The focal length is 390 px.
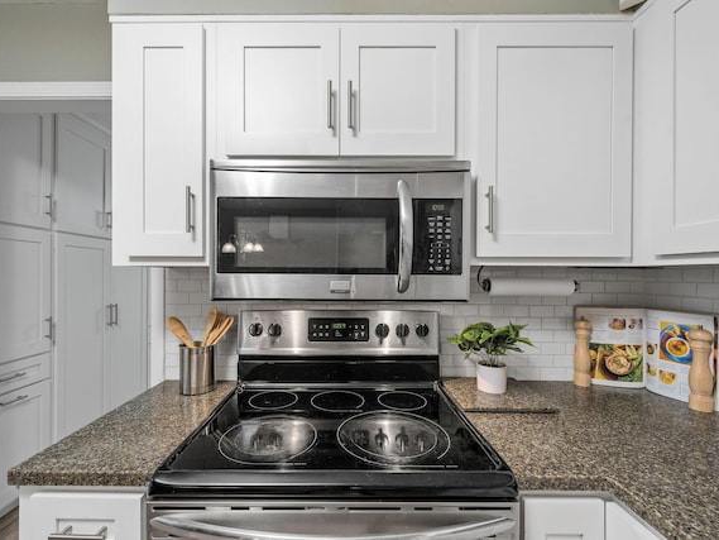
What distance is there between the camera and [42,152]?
2335 millimetres

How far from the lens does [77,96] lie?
1613 mm

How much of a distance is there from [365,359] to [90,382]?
93.5 inches

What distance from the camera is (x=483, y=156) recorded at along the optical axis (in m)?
1.27

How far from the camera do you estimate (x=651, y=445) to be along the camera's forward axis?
1.02 meters

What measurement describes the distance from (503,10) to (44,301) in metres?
2.81

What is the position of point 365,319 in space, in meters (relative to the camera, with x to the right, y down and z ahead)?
(0.02, 0.19, 1.48)

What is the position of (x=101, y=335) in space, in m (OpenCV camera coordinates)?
(-1.94, 0.49, 2.85)

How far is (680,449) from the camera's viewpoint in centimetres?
100

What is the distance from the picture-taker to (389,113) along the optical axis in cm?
126

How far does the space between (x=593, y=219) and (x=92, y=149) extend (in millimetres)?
3213

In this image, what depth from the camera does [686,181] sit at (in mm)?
1094

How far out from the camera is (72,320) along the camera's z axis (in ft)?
8.31

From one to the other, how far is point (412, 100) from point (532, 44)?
426mm

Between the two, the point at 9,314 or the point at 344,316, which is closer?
the point at 344,316

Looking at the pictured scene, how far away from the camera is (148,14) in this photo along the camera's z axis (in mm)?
1229

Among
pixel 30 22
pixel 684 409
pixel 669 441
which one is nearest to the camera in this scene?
pixel 669 441

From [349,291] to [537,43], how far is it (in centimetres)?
100

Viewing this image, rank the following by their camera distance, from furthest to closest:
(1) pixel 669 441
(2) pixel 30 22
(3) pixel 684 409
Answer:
(2) pixel 30 22, (3) pixel 684 409, (1) pixel 669 441

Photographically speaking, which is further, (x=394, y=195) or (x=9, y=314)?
(x=9, y=314)

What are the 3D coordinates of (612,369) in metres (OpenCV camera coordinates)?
(0.96, 0.38, 1.53)

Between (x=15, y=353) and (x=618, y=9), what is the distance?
10.4 ft
